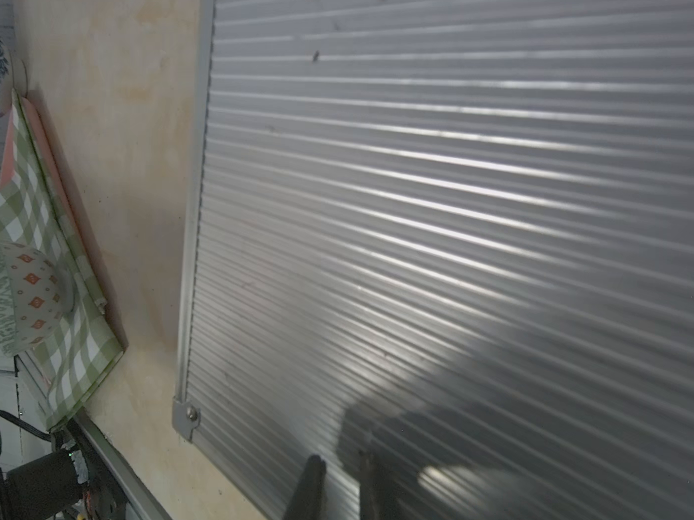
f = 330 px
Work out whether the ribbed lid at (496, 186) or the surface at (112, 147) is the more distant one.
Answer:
the surface at (112, 147)
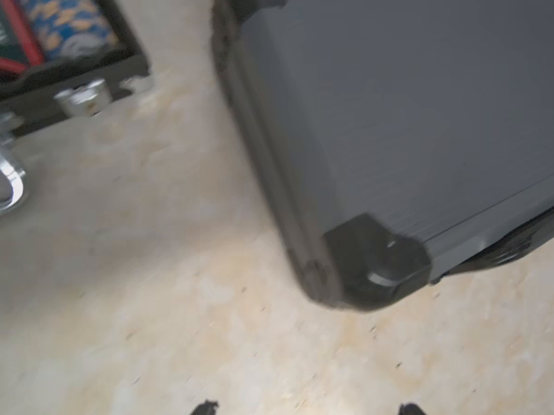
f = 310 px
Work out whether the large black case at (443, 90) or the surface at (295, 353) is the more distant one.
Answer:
the surface at (295, 353)
